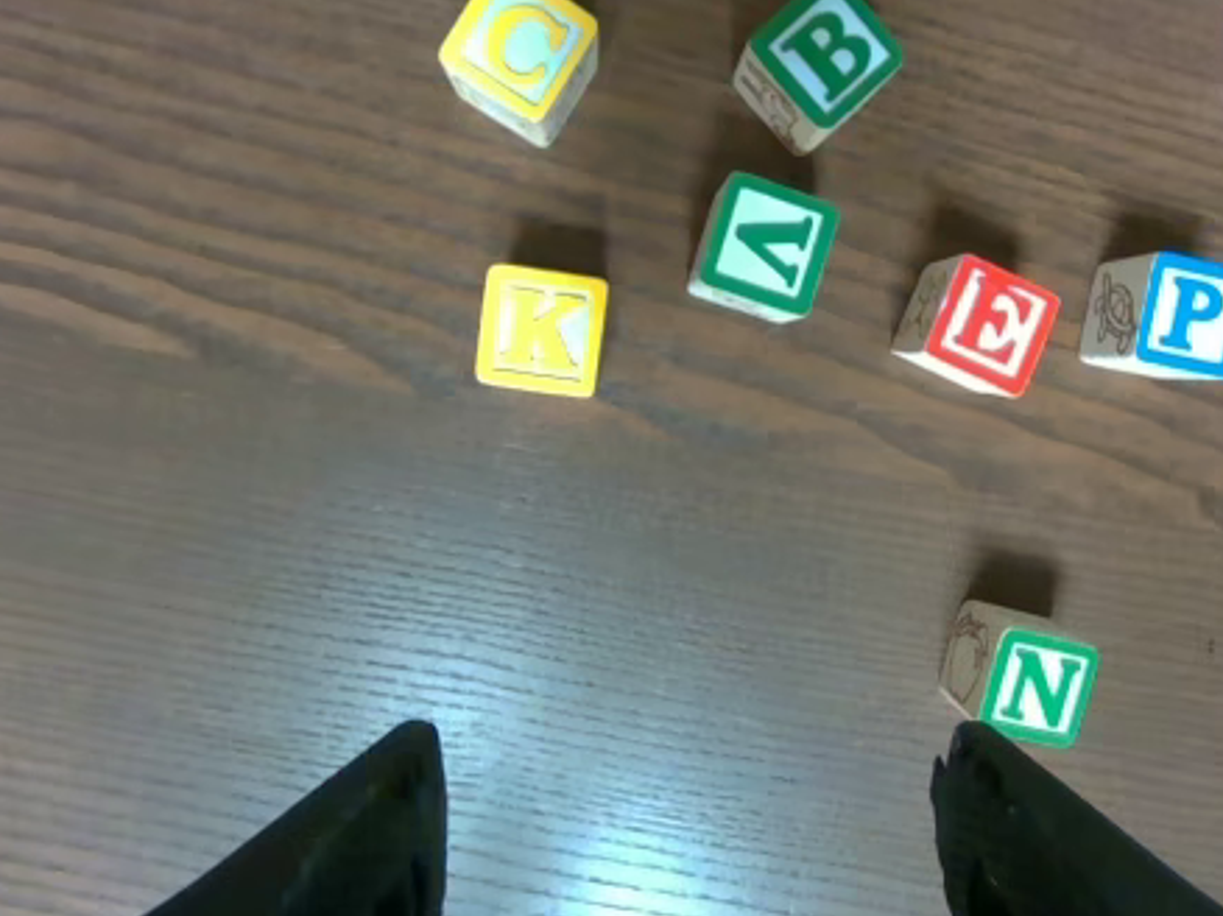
### How about the block seen at (825, 57), does it exceed 0.8 inches across? Return JSON.
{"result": true}

### The yellow-topped cube seen at (545, 303) and the wooden cube seen at (973, 336): distance, in inches? Return JSON.
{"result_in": 4.4}

### How broad is the wooden cube seen at (973, 336), in inches? Return JSON.
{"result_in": 1.4}

